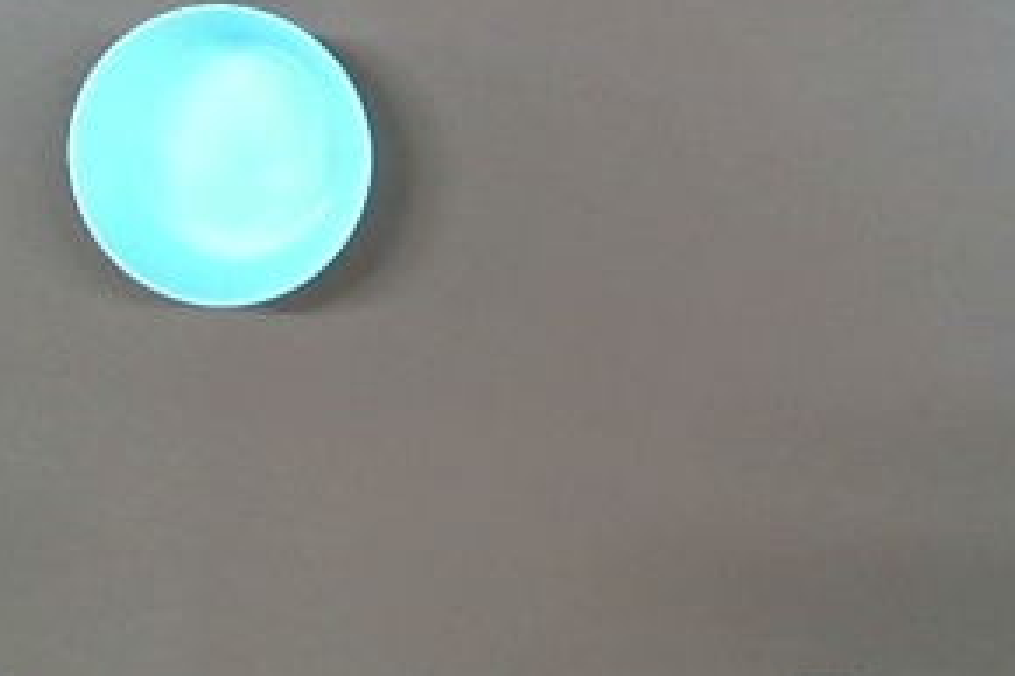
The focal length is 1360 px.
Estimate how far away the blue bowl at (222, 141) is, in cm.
55.1
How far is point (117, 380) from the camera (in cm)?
58.8
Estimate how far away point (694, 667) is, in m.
0.600
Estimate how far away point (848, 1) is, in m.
0.572
